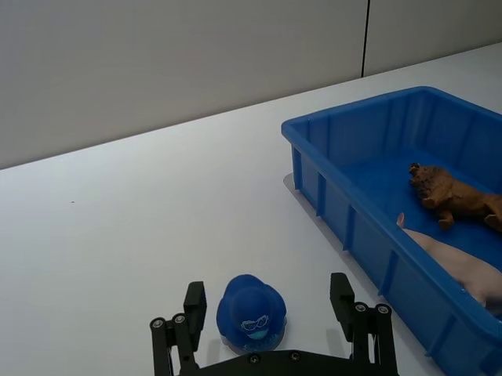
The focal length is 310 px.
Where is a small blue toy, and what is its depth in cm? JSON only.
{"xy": [251, 309], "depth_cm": 17.7}
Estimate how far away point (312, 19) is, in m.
0.49
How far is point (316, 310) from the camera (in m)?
0.23
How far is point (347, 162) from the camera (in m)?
0.34
